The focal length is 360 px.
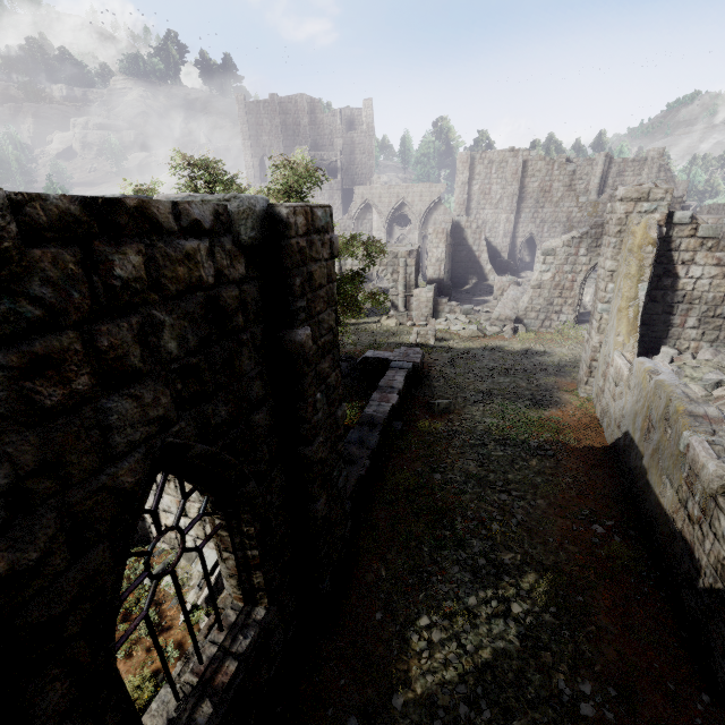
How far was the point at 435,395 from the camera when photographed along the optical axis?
569 inches

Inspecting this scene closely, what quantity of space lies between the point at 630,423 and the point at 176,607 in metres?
11.0

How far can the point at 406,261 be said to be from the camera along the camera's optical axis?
2356cm

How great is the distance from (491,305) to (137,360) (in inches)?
1065

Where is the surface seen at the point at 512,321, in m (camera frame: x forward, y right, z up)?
(22.16, 9.17, 2.53)

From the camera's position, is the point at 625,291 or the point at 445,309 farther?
the point at 445,309

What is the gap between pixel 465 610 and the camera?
6.36m

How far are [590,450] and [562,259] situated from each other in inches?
545

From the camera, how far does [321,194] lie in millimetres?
50500

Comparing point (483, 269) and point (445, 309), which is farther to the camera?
point (483, 269)

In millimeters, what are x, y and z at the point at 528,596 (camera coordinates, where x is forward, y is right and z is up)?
(6570, 3008, -4240)

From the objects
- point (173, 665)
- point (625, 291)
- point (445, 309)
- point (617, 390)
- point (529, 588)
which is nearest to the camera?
point (173, 665)

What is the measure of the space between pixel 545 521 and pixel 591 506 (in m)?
1.39

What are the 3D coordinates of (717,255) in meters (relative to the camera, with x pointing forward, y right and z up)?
(11.28, 11.05, 3.33)

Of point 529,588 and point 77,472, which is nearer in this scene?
point 77,472

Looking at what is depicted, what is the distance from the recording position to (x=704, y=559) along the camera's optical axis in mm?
5730

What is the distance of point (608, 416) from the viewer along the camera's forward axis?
11.4 metres

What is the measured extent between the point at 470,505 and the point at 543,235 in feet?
122

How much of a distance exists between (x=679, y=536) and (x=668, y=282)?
9.07 metres

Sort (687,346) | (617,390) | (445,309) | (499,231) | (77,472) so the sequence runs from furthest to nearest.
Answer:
(499,231) → (445,309) → (687,346) → (617,390) → (77,472)

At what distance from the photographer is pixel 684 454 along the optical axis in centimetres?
653

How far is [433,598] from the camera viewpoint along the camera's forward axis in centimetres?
654

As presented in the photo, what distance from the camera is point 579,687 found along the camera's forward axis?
526cm
